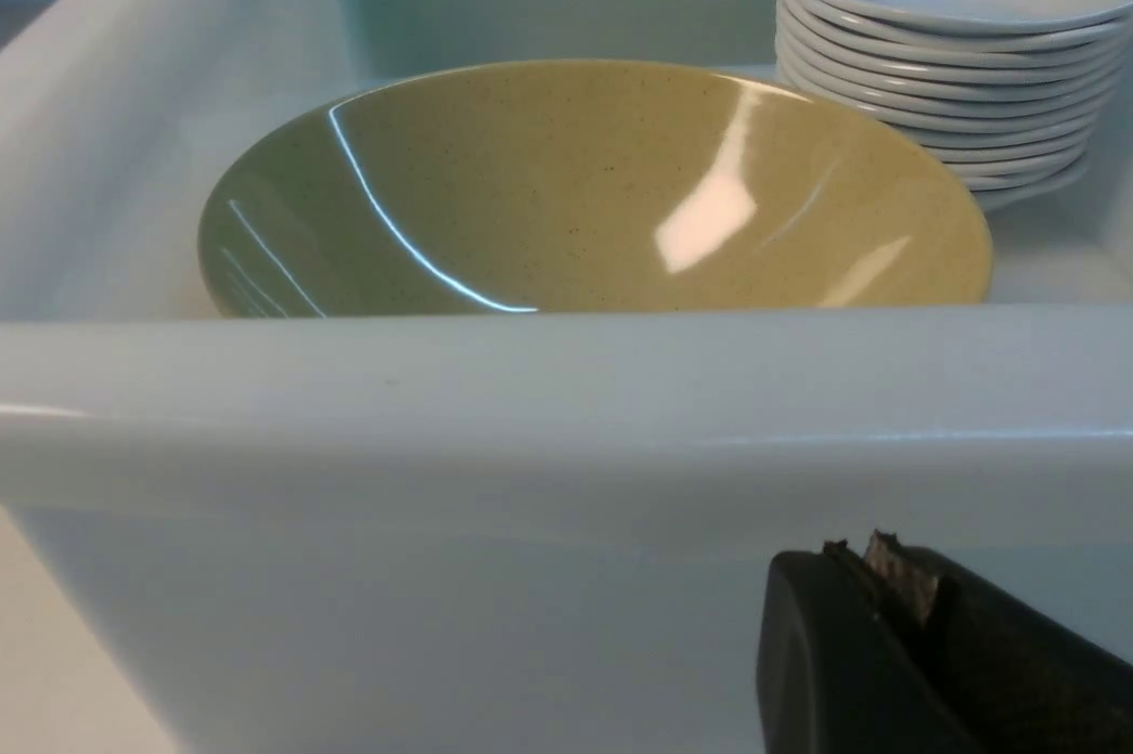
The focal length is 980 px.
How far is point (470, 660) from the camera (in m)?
0.19
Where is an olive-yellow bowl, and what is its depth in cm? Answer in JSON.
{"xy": [595, 192], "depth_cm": 37.6}
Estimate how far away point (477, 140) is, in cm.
37.3
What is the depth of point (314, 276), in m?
0.31
